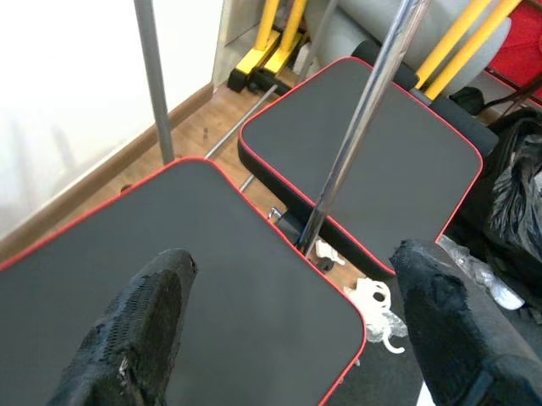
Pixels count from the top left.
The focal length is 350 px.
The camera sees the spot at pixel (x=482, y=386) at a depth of 2.5 in.
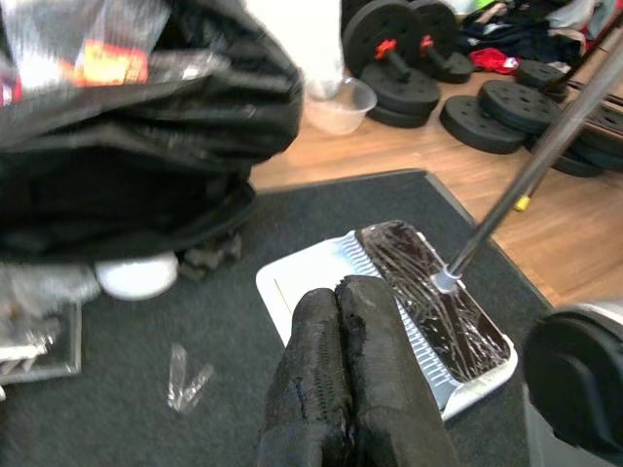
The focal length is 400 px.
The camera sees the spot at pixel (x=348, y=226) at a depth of 24.3 in.
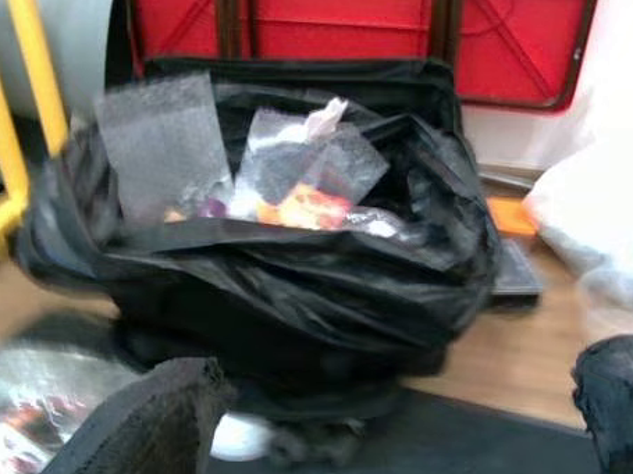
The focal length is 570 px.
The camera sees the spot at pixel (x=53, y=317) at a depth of 31.2 in.
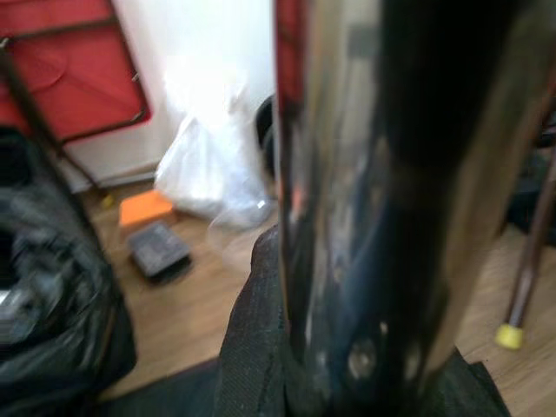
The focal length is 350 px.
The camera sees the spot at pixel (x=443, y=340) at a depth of 2.7 in.
